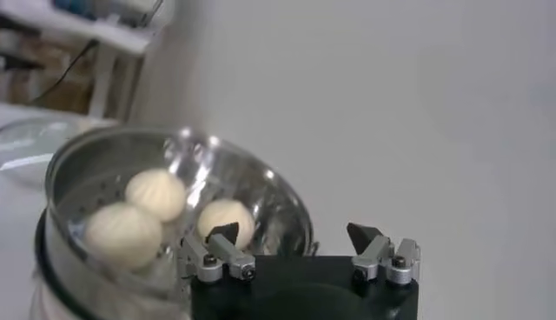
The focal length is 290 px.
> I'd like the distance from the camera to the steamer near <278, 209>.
42.0 cm.
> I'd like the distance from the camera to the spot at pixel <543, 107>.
34.1 cm.
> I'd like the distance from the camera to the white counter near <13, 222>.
42.7 cm.
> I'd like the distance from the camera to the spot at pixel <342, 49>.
58.8 cm.
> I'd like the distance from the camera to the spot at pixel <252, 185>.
46.6 cm.
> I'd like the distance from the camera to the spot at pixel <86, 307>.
23.3 cm.
